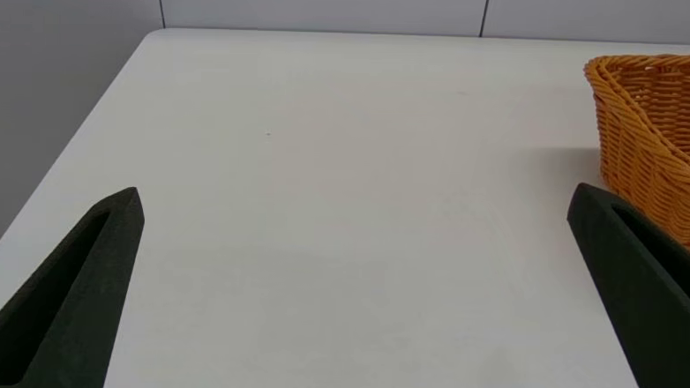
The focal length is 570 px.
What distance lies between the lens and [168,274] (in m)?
0.38

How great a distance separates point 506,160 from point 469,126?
0.06 metres

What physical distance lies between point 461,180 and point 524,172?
60mm

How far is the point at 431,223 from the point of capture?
438 millimetres

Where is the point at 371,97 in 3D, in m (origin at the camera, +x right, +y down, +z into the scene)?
(0.027, -0.098, 0.592)

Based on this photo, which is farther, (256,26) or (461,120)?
(256,26)

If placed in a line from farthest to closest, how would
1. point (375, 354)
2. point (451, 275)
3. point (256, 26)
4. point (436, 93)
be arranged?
point (256, 26) > point (436, 93) > point (451, 275) > point (375, 354)

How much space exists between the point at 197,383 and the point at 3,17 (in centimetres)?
61.7

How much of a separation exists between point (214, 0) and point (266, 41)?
84 millimetres

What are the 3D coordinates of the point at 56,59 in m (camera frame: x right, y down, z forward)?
(-0.378, -0.176, 0.740)

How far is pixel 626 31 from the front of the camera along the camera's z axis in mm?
737

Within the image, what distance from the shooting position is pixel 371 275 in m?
0.39

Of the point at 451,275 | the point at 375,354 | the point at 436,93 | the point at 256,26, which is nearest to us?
the point at 375,354

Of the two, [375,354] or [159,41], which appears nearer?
[375,354]

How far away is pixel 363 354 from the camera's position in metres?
0.34

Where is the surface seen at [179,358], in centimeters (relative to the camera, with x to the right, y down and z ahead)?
(-9.7, 9.6, 32.3)

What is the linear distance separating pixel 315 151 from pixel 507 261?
19.3cm

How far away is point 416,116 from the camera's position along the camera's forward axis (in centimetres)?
56.7

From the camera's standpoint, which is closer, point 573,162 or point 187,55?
point 573,162

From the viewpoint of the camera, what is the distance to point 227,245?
0.40m

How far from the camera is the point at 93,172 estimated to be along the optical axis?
46.1cm

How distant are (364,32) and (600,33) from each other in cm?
29.7

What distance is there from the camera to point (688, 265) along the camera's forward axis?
95 mm
